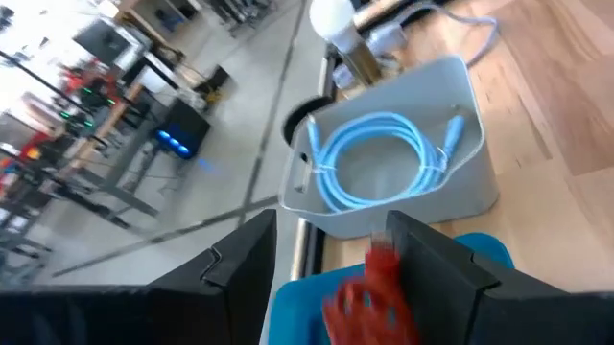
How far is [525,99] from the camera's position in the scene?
1.026ft

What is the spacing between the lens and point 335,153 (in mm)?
356

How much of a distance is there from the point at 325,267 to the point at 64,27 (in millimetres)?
4892

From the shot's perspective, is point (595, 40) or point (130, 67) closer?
point (595, 40)

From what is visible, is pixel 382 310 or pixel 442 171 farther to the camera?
pixel 442 171

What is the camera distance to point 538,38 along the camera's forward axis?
1.136ft

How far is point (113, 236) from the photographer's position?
3359 mm

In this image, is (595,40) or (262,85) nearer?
(595,40)

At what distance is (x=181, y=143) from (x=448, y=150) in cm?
327.3

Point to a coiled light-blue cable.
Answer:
[378, 157]

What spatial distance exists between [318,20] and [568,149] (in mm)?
317

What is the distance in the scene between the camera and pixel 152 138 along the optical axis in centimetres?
324.0

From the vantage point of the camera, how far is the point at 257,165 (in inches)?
94.32

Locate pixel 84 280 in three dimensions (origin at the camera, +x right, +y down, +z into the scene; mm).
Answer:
(-2283, 1070, 3128)

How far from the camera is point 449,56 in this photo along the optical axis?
288 millimetres

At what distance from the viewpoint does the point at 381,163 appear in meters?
0.38

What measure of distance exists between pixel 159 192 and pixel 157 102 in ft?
3.30

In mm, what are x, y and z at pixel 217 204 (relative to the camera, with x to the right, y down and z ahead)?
(-714, 227, 2415)
